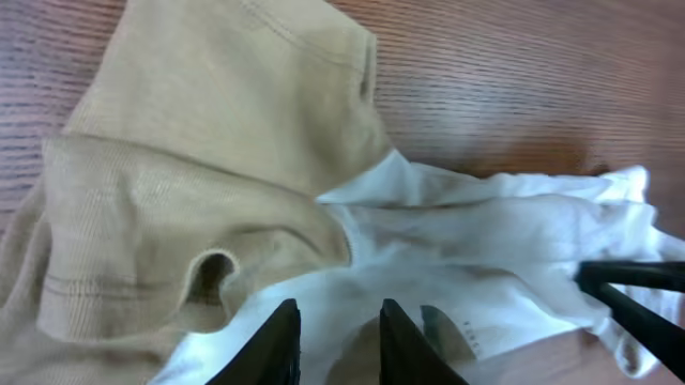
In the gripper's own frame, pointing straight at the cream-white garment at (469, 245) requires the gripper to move down.
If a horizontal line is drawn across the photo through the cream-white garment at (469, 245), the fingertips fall below it.
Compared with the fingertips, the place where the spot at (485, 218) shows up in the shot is higher.
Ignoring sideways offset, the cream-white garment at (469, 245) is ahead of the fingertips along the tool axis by 6.7 cm.
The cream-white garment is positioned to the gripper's right.
